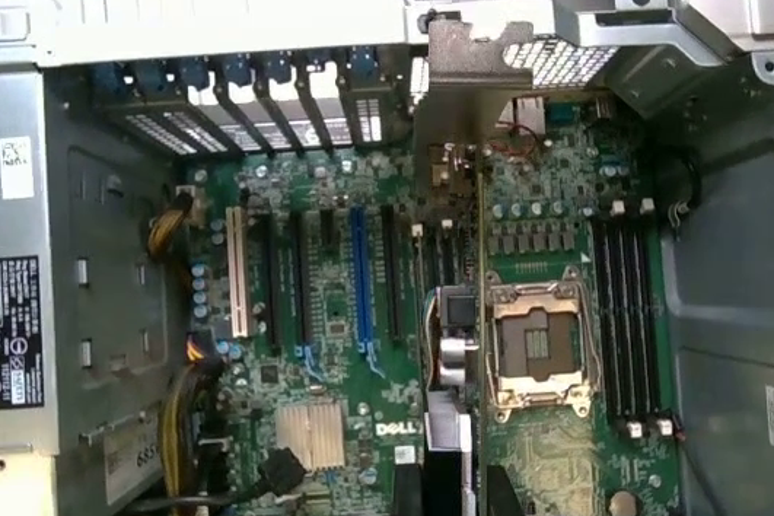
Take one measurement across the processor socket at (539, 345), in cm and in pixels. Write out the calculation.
Actual size: about 8.2 cm
Endpoints: (528, 283), (550, 404)
Size in the image = sqrt((550 - 528)^2 + (404 - 283)^2) = 123 px
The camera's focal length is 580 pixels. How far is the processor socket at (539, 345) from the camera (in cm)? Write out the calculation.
Distance from the camera = focal length * actual size / size in the image = 580 * 8.2 / 123 = 38.7 cm
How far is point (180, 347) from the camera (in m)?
0.373
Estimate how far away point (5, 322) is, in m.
0.240
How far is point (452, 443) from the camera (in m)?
0.119
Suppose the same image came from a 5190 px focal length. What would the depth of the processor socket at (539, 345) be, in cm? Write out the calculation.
Distance from the camera = focal length * actual size / size in the image = 5190 * 8.2 / 123 = 346.0 cm
